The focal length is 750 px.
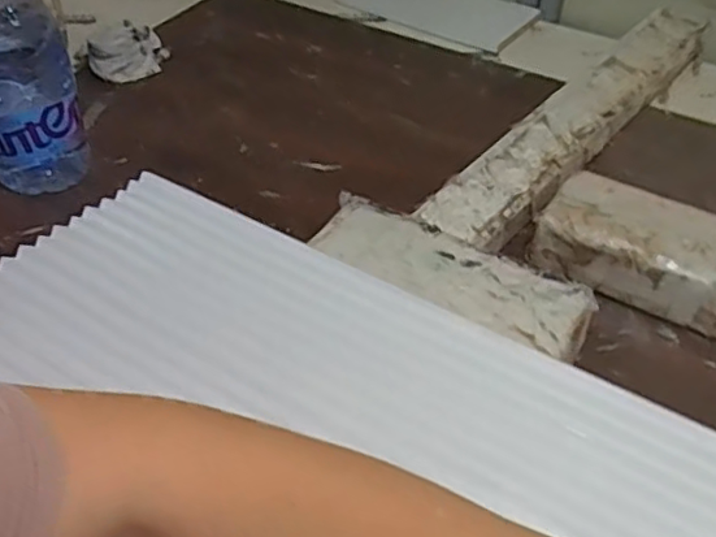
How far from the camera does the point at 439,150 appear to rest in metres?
0.884

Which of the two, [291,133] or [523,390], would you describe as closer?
[523,390]

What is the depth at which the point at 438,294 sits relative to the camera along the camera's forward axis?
568mm

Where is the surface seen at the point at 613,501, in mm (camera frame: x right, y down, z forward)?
(149, 136, 444)

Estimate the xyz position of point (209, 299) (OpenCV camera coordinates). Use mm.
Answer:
(-109, 23, 548)

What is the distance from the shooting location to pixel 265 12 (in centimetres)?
124.5

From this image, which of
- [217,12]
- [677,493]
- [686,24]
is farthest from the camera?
[217,12]

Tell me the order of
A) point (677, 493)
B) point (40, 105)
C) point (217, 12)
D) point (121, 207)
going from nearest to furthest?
point (677, 493) < point (121, 207) < point (40, 105) < point (217, 12)

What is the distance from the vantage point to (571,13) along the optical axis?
1242 mm

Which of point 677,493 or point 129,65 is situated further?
point 129,65

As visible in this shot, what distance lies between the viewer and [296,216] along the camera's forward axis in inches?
32.08

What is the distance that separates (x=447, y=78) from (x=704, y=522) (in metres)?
0.749

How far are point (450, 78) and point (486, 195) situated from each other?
34.1 centimetres

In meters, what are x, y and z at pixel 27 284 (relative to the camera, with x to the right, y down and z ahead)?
(-0.249, 0.012, 0.555)

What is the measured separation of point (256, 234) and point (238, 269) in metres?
0.041

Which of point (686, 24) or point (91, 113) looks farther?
point (686, 24)

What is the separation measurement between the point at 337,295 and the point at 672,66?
73.0cm

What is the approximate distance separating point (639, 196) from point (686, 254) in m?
0.094

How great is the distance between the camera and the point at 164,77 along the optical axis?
107.9cm

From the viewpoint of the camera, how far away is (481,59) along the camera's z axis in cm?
112.8

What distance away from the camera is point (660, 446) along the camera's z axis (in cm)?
46.2

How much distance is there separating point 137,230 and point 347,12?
819 mm

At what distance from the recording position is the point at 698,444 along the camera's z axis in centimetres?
46.6
